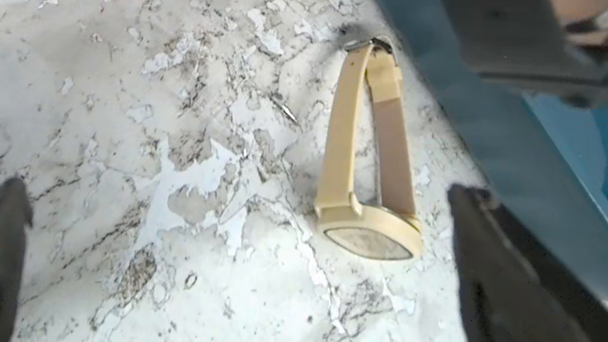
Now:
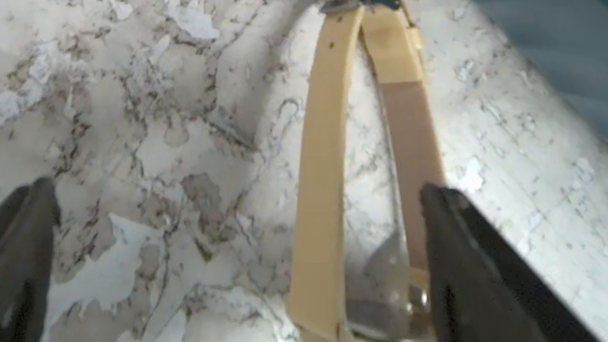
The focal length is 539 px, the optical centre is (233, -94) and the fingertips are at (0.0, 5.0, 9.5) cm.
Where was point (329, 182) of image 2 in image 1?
[344, 151]
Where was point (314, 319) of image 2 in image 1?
[336, 200]
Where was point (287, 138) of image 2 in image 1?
[316, 122]
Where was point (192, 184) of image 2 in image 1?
[259, 134]
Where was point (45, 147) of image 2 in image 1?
[179, 90]
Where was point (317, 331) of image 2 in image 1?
[338, 204]
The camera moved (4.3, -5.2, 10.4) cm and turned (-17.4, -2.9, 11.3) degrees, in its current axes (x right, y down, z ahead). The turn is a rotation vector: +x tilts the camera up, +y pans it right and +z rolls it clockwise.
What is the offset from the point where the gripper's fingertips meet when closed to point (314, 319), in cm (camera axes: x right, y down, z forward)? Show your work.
Same point in image 1: (336, 200)
Lens distortion: small
With the camera's turn undone = (336, 200) rotated by (17.4, 2.9, -11.3) degrees = (388, -9)
Shift in y = -9 - 319 = -328 px
Pixels from centre = -9 - (-94) = 85 px
Depth = (focal length * move down - pixels from centre * move ahead) / shift = (539 * (-5.2) - 85 * 10.4) / (-328) = (-2802.8 - 884) / (-328) = -3686.8 / (-328) = 11.2 cm
Right of the camera: about 1.7 cm
Down from the camera: about 8.0 cm
From the fingertips = (right, down, depth) - fingertips = (1.7, 8.0, 11.2) - (0.0, 5.0, 9.5) = (1.7, 3.0, 1.7) cm
Would closing now pinch that exact spot? no
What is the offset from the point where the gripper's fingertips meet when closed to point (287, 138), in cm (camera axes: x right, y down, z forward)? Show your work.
Same point in image 1: (316, 122)
Lens distortion: small
With the camera's turn undone = (316, 122) rotated by (17.4, 2.9, -11.3) degrees = (361, -71)
Shift in y = -71 - 138 = -209 px
Pixels from centre = -71 - (-94) = 23 px
Depth = (focal length * move down - pixels from centre * move ahead) / shift = (539 * (-5.2) - 23 * 10.4) / (-209) = (-2802.8 - 239.2) / (-209) = -3042 / (-209) = 14.6 cm
Right of the camera: about 1.4 cm
Down from the camera: about 5.8 cm
From the fingertips = (right, down, depth) - fingertips = (1.4, 5.8, 14.6) - (0.0, 5.0, 9.5) = (1.4, 0.8, 5.1) cm
Would closing now pinch that exact spot? no
